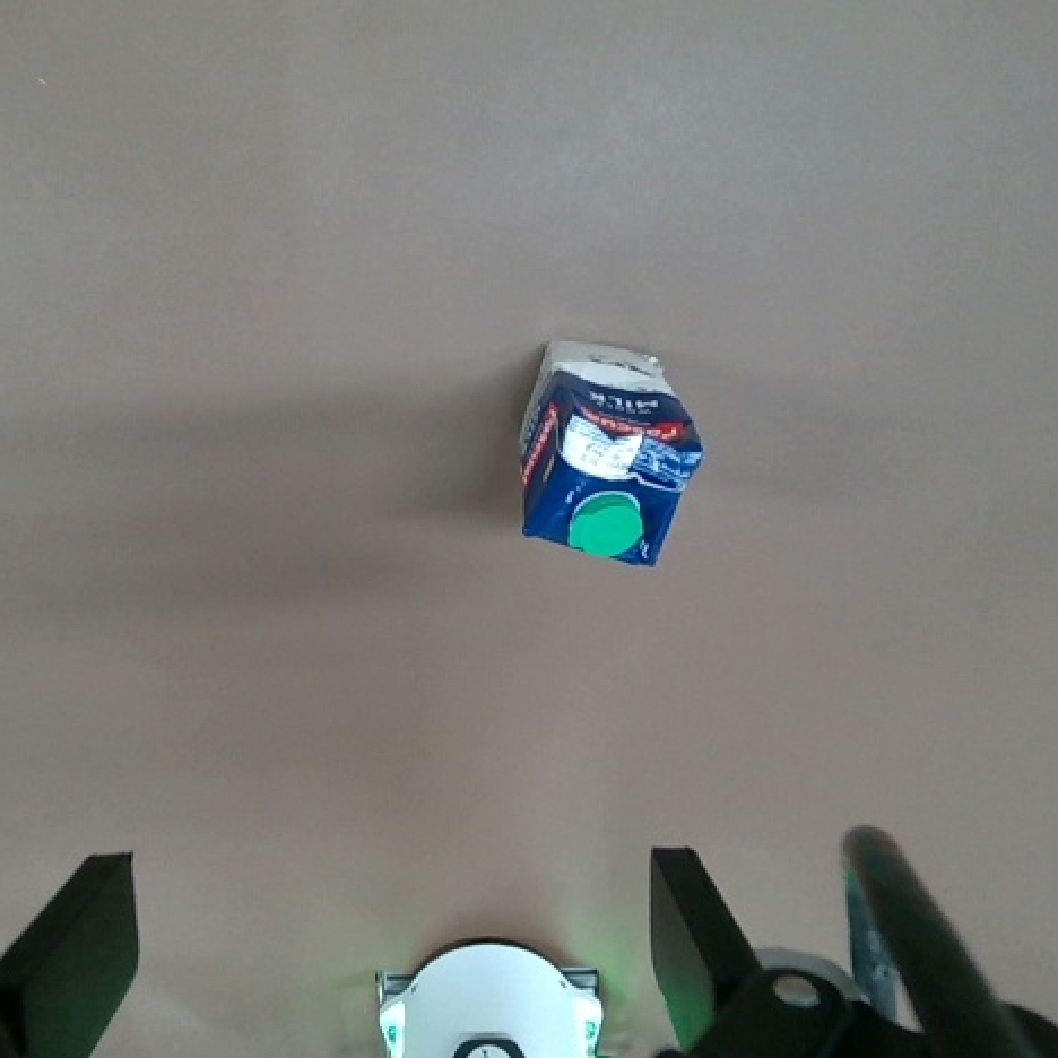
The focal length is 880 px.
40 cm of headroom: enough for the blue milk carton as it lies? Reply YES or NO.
YES
